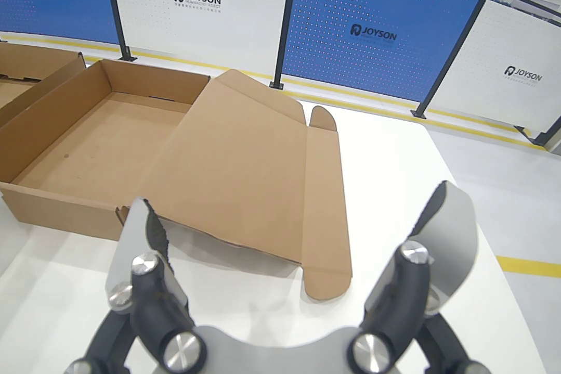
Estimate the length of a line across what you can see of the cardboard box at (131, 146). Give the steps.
Actual span ≈ 48.2 cm
Endpoints: (17, 116), (344, 202)
Apparent span = sqrt((344 - 17)^2 + (202 - 116)^2) = 338 px
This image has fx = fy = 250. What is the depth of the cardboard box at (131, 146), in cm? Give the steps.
Distance = focal length * actual span / apparent span = 250 * 48.2 / 338 = 35.7 cm
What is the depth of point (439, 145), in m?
2.080
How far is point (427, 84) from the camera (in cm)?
231.1
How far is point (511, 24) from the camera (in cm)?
183.4
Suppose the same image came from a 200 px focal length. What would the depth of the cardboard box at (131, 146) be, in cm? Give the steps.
Distance = focal length * actual span / apparent span = 200 * 48.2 / 338 = 28.5 cm
